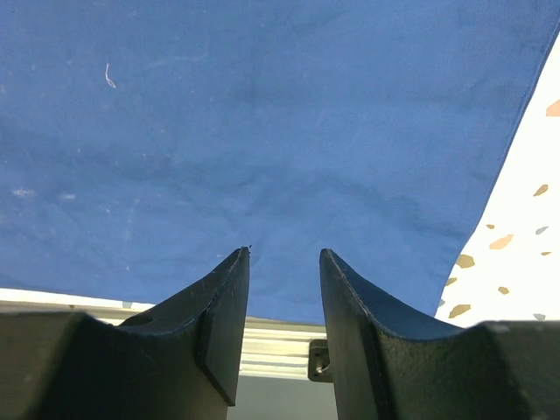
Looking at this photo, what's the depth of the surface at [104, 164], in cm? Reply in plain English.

From the lens, the surface at [104, 164] is about 27.0cm away.

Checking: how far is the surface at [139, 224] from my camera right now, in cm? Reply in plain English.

The distance from the camera to the surface at [139, 224] is 30.8cm.

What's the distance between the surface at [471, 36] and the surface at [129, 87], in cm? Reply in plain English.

distance from the surface at [471, 36] to the surface at [129, 87] is roughly 22.3cm

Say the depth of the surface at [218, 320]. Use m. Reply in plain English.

The depth of the surface at [218, 320] is 0.082m.

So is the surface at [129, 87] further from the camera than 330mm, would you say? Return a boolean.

False

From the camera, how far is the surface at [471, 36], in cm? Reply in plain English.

The surface at [471, 36] is at a depth of 20.7cm.

